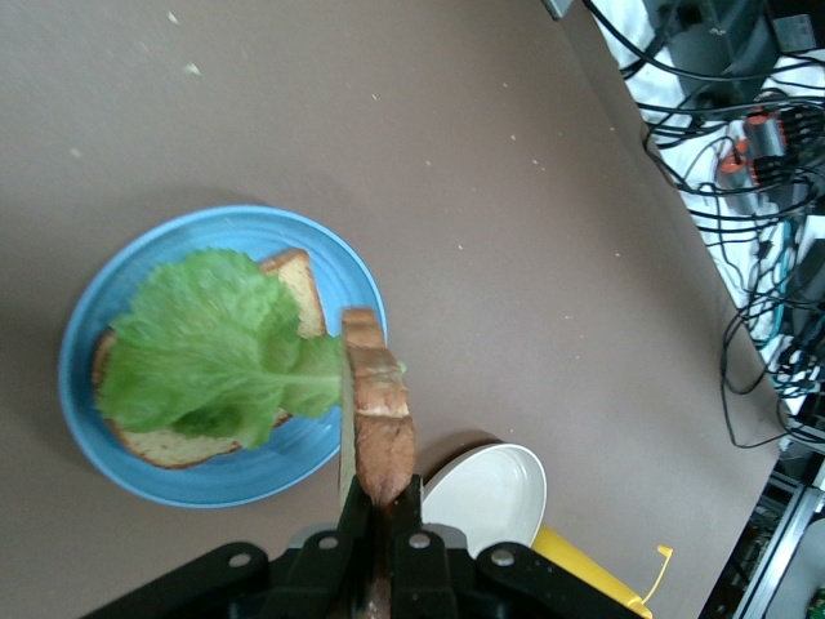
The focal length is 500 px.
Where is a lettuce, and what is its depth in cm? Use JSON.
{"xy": [210, 355], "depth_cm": 27.8}
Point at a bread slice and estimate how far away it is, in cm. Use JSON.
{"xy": [164, 448], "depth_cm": 30.0}
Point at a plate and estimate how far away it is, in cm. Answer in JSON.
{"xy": [245, 476], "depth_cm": 34.7}
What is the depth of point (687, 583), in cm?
102.9
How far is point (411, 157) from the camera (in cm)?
37.4
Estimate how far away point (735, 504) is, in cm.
107.4
